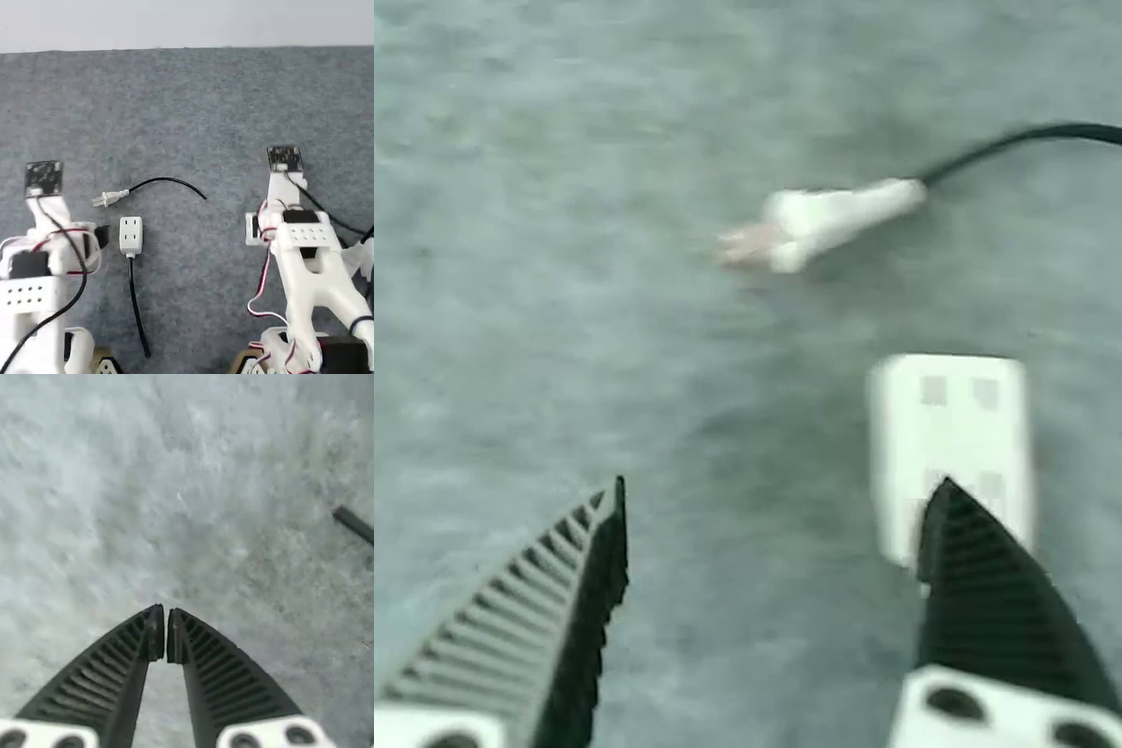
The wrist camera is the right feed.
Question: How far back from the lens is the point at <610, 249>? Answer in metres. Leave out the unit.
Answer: 0.182

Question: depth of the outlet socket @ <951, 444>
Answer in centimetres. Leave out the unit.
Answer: 16.6

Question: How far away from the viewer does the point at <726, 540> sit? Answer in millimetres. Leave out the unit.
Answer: 177

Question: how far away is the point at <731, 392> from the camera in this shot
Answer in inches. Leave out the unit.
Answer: 7.1

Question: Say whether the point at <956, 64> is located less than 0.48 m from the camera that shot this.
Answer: Yes

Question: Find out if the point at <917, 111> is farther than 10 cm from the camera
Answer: Yes

